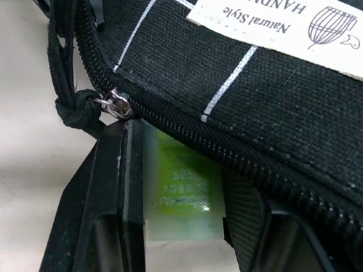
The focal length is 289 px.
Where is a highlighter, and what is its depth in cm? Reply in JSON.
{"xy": [182, 196], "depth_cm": 7.7}
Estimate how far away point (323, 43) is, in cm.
7.1
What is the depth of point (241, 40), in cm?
7.7
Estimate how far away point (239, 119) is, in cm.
7.1
